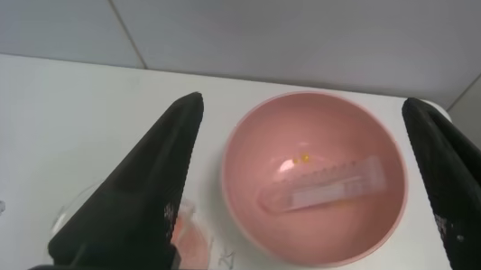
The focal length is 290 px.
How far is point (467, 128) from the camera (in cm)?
40.6
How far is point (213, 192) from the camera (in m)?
0.297
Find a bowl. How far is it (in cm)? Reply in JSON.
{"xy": [253, 125], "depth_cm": 26.5}
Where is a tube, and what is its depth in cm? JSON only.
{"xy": [325, 190], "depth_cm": 29.0}
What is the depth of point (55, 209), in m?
0.283
